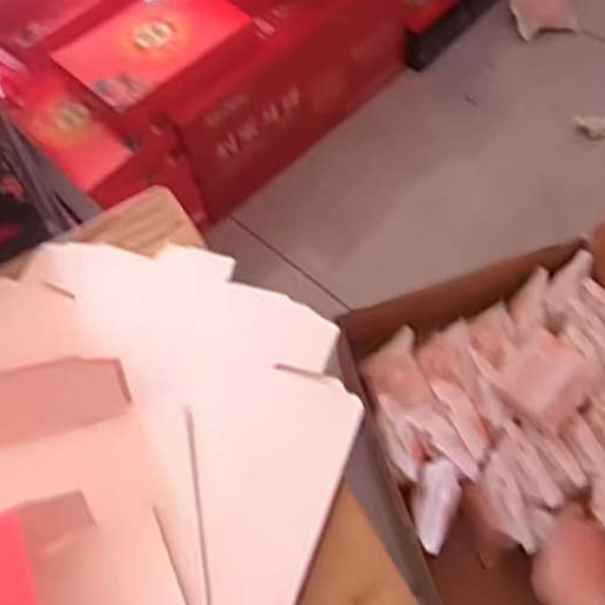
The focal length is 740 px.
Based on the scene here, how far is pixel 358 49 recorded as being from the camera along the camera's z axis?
39.23 inches

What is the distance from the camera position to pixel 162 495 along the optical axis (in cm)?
38.7

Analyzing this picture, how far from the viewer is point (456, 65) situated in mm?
1082

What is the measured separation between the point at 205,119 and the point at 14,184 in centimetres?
40.5

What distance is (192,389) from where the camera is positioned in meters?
0.41

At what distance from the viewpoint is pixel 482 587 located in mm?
733

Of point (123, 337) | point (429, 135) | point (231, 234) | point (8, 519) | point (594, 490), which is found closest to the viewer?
point (8, 519)

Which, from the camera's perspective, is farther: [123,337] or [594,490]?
[594,490]

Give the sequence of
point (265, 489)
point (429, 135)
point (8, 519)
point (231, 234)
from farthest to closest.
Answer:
point (429, 135), point (231, 234), point (265, 489), point (8, 519)

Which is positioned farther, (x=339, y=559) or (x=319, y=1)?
(x=319, y=1)

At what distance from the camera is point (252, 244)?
3.202 ft

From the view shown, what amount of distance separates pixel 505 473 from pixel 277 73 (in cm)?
52.7

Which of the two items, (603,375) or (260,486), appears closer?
(260,486)

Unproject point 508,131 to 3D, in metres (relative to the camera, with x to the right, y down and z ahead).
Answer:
(0.319, -0.264, 1.100)

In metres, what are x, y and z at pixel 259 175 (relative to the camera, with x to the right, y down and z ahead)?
(-0.057, -0.174, 0.995)

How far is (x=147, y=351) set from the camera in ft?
1.39

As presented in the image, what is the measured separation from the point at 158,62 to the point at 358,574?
611 millimetres

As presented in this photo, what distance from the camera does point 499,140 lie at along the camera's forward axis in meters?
1.10

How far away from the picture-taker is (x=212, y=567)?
0.37 m

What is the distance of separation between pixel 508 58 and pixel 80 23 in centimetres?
63.4

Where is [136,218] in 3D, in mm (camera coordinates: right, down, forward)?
(-105, -56, 476)

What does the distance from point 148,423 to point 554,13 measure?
3.233 feet

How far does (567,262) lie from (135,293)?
0.55 metres
